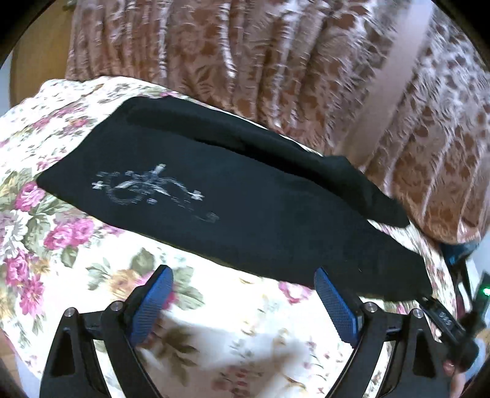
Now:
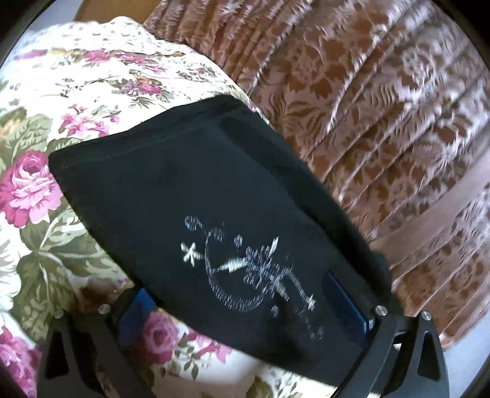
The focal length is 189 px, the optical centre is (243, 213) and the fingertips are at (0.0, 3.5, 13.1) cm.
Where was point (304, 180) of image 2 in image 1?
[199, 123]
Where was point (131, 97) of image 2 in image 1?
[70, 135]
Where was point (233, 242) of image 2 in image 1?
[125, 174]
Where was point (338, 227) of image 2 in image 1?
[239, 143]
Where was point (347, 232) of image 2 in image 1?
[247, 143]
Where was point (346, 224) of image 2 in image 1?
[241, 138]
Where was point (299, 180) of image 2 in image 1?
[195, 124]
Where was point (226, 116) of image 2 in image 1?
[131, 111]
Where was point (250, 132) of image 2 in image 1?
[151, 112]
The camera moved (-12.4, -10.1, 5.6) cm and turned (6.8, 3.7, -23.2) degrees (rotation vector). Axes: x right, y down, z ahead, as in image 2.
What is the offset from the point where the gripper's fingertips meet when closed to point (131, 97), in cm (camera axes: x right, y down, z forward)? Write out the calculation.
Match in image 1: (70, 135)
Lens distortion: too large to triangulate
Depth ≈ 15.5 cm
Right of the camera ≈ -12.7 cm
Down from the camera ≈ -13.2 cm
Offset = (right, down, depth) - fingertips = (-12.7, -13.2, 15.5) - (0.0, 3.5, 13.1) = (-12.7, -16.7, 2.4) cm
Would closing now pinch that exact spot? no
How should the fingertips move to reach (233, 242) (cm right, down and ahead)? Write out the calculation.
Match in image 1: (125, 174)
Lens distortion: too large to triangulate
Depth ≈ 13.1 cm
Right of the camera = (x - centre x) * depth / focal length = (233 - 243) * 13.1 / 189 = -0.7 cm
Down from the camera = (y - centre y) * depth / focal length = (242 - 213) * 13.1 / 189 = 2.0 cm
Offset = (right, down, depth) - fingertips = (-0.7, 2.0, 13.1) - (0.0, 3.5, 13.1) = (-0.7, -1.5, 0.0) cm
Would closing now pinch that exact spot? maybe
